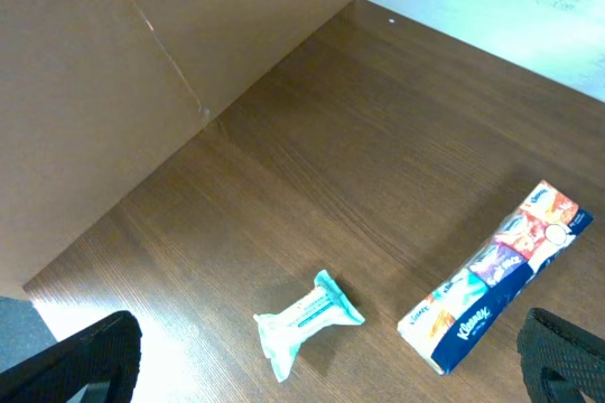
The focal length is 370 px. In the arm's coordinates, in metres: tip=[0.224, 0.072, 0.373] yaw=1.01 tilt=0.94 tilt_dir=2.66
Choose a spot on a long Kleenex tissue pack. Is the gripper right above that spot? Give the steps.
Long Kleenex tissue pack: pixel (446, 324)
Where the gripper would land: (375, 378)
Offset right in the picture ≈ 0.082 m
Offset up in the picture ≈ 0.052 m
Picture right, in the arm's axes = (cos(yaw), sin(yaw)) = (cos(1.01), sin(1.01)) = (0.532, 0.847)
Picture up, in the arm's axes = (-sin(yaw), cos(yaw)) = (-0.847, 0.532)
Move = offset right * picture right + offset up * picture up = 0.082 * (0.532, 0.847) + 0.052 * (-0.847, 0.532) = (0.000, 0.097) m
New position = tip + move = (0.224, 0.072) + (0.000, 0.097) = (0.224, 0.169) m
Length of the move = sqrt(0.000^2 + 0.097^2) = 0.097 m
Lined up (within 0.02 m)? 0.097 >= 0.02, so no
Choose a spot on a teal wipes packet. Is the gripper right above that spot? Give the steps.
Teal wipes packet: pixel (324, 308)
Where the gripper would land: (375, 378)
Offset right in the picture ≈ -0.058 m
Offset up in the picture ≈ 0.074 m
Picture right, in the arm's axes = (cos(yaw), sin(yaw)) = (cos(1.01), sin(1.01)) = (0.532, 0.847)
Picture up, in the arm's axes = (-sin(yaw), cos(yaw)) = (-0.847, 0.532)
Move = offset right * picture right + offset up * picture up = -0.058 * (0.532, 0.847) + 0.074 * (-0.847, 0.532) = (-0.094, -0.010) m
New position = tip + move = (0.224, 0.072) + (-0.094, -0.010) = (0.130, 0.062) m
Length of the move = sqrt((-0.094)^2 + (-0.010)^2) = 0.095 m
Lined up (within 0.02 m)? 0.095 >= 0.02, so no
